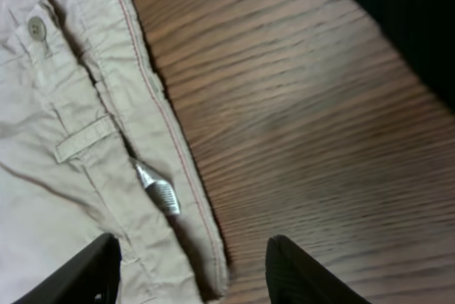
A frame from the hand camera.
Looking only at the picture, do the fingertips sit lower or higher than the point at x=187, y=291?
higher

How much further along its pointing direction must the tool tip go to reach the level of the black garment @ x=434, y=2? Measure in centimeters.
7.5 centimeters

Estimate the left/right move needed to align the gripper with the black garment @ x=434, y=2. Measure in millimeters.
104 millimeters right

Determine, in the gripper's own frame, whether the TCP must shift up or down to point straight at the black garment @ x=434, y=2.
up

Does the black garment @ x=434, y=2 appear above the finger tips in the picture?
yes

